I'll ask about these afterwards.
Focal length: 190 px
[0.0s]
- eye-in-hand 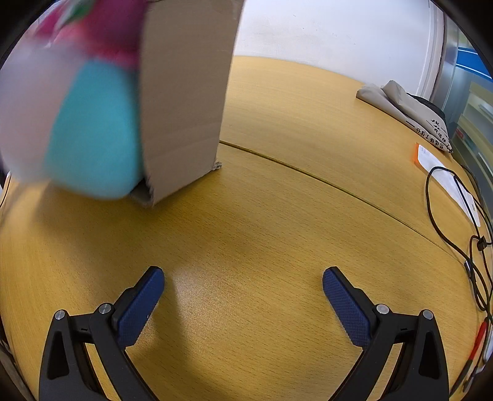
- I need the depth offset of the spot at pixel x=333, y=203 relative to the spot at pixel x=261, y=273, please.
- I'd say 3.2 cm.
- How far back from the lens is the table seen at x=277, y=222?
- 13.3 cm from the camera.
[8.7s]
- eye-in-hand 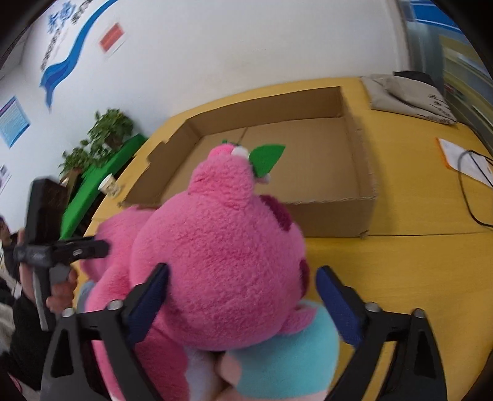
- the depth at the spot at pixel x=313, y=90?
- Estimated at 34.3 cm.
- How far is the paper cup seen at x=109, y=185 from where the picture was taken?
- I'd estimate 55.2 cm.
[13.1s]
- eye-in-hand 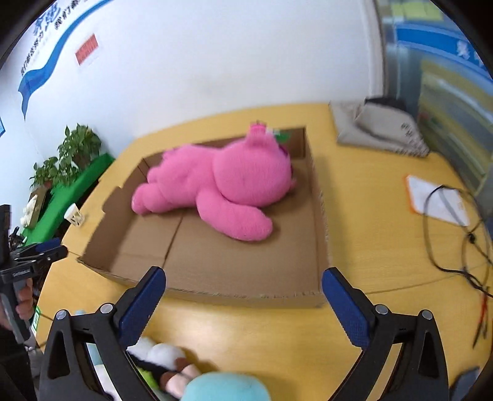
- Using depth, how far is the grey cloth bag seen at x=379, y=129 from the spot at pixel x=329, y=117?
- approx 22.6 cm
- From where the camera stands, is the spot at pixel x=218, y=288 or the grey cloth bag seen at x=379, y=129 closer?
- Should be the spot at pixel x=218, y=288.
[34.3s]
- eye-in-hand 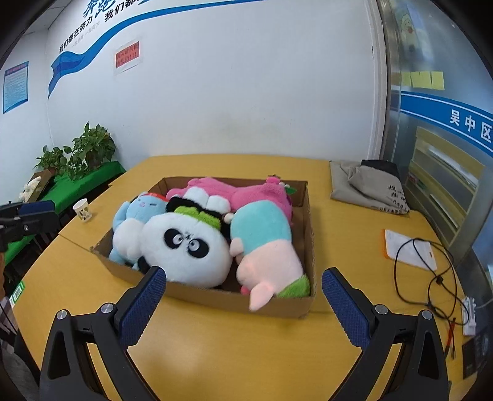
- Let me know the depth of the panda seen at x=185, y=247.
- Looks like 27.2 cm.
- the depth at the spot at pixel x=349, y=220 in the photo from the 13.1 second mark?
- Maybe 29.4 cm.
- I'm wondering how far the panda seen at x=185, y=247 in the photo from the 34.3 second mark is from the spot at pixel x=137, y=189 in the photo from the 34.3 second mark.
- Close to 57.7 cm.
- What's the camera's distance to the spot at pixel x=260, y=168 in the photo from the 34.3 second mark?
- Around 78.9 cm.
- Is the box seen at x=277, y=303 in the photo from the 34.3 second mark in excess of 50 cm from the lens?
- No
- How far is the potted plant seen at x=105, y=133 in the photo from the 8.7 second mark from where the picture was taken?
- 92.4 cm.
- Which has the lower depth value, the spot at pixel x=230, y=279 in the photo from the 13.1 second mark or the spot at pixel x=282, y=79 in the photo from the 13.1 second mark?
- The spot at pixel x=230, y=279 in the photo from the 13.1 second mark is the nearer one.
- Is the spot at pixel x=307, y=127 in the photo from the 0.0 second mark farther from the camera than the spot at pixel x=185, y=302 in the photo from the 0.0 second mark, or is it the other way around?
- The spot at pixel x=307, y=127 in the photo from the 0.0 second mark sits farther back.
